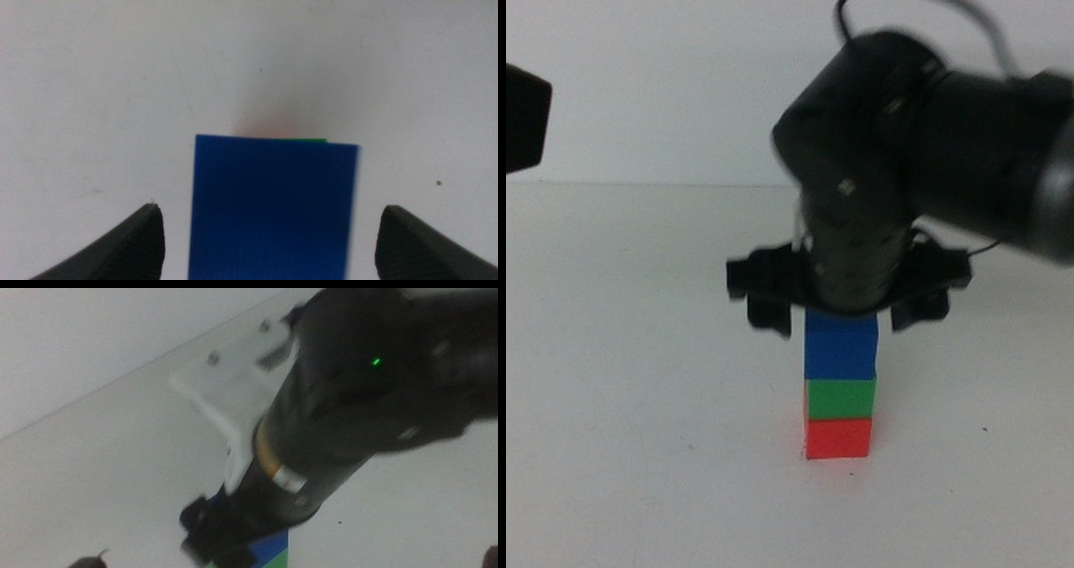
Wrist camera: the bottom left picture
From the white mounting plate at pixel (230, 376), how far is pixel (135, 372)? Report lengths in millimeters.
around 473 mm
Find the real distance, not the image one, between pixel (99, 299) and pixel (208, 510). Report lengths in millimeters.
around 420 mm
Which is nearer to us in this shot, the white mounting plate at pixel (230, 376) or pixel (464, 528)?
the white mounting plate at pixel (230, 376)
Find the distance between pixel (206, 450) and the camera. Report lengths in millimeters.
around 700 mm
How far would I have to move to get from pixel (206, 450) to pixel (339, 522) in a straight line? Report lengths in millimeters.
around 178 mm
